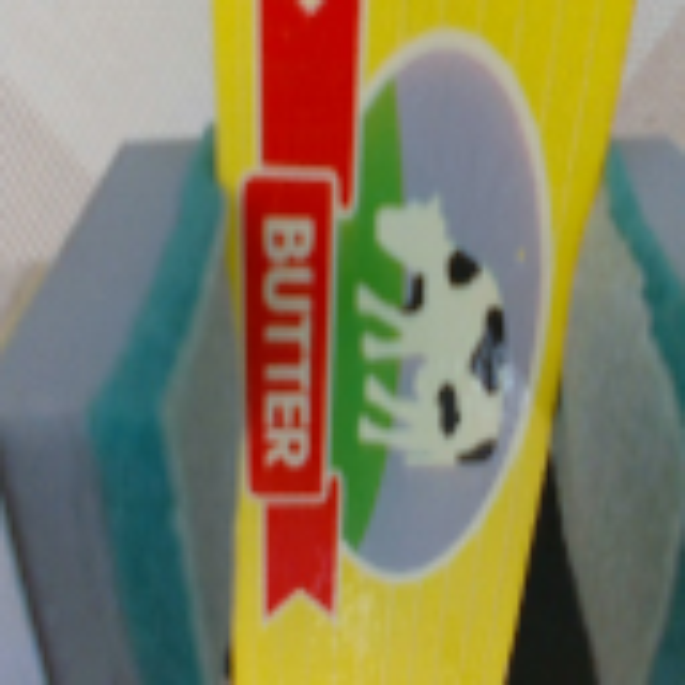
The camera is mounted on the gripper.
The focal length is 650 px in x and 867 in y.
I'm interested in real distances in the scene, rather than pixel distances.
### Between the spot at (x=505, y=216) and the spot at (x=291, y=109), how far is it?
approximately 2.4 cm

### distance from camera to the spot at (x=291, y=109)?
approximately 6.5 cm

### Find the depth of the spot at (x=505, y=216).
approximately 7.0 cm

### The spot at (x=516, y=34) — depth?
approximately 6.3 cm

